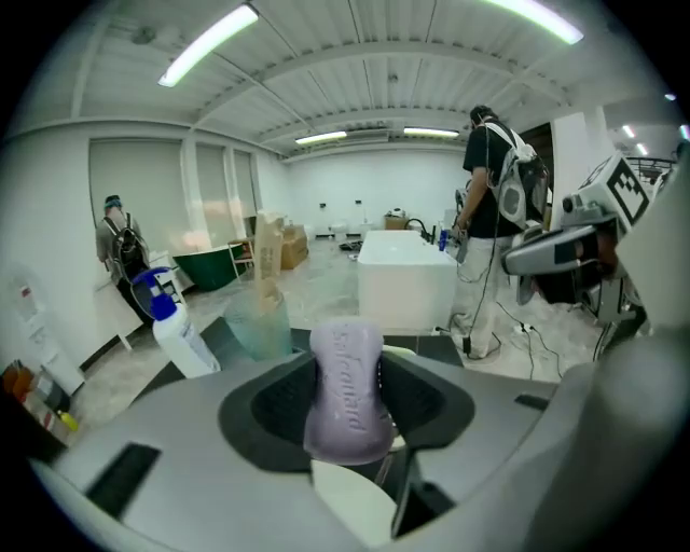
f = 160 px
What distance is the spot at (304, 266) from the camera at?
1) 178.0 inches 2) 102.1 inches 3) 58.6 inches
2
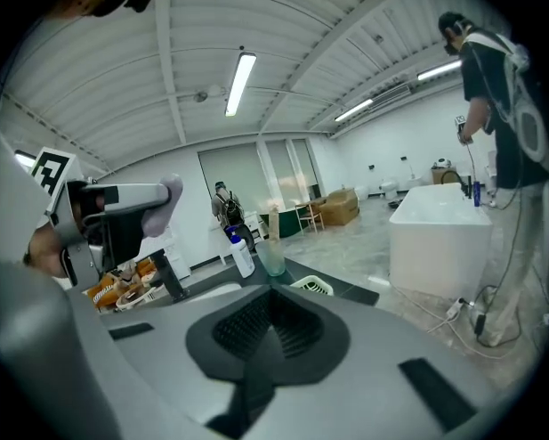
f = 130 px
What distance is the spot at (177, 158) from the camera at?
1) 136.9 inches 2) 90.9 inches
2
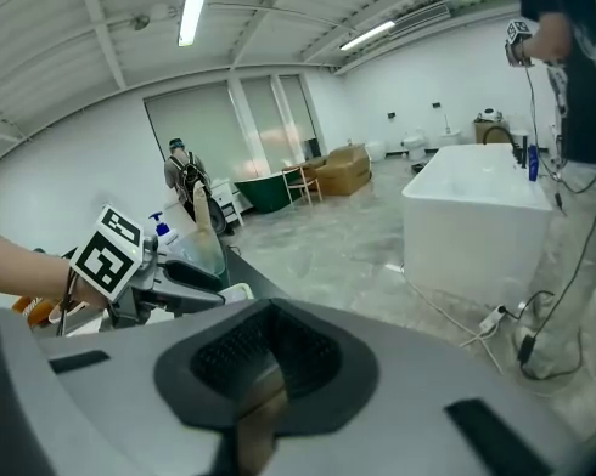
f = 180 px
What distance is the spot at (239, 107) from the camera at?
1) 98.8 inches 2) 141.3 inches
1
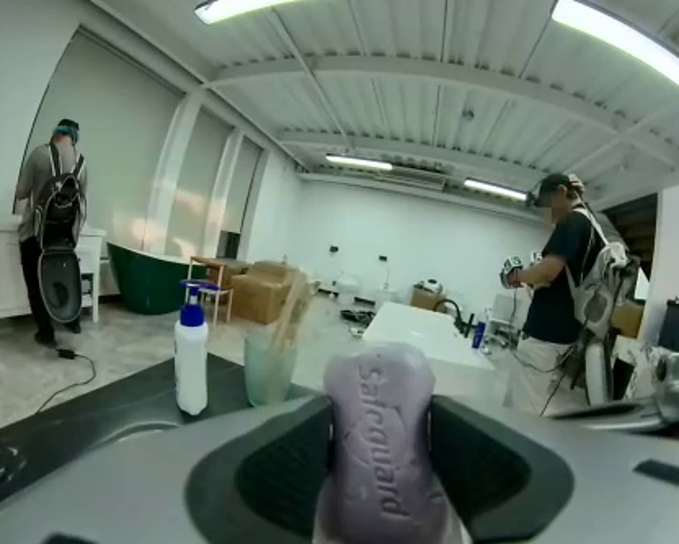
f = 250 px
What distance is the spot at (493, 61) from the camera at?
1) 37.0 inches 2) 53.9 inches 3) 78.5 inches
2
